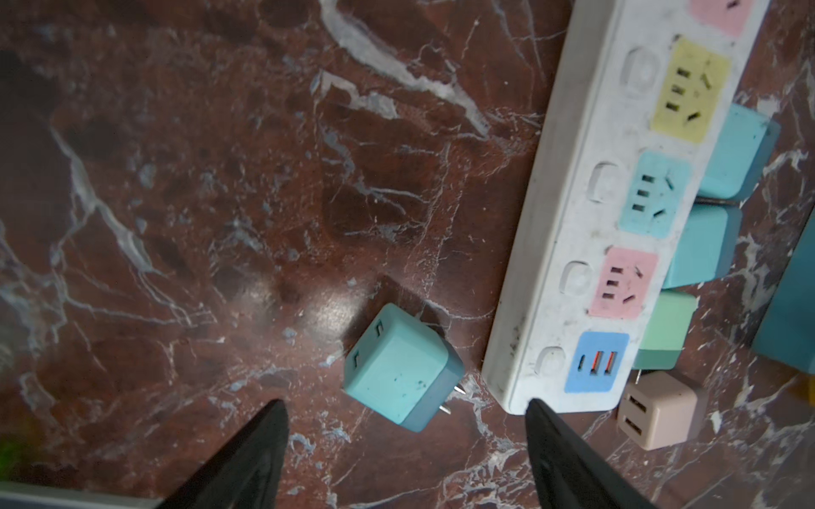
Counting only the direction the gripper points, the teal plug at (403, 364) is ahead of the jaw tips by 3.1 cm.
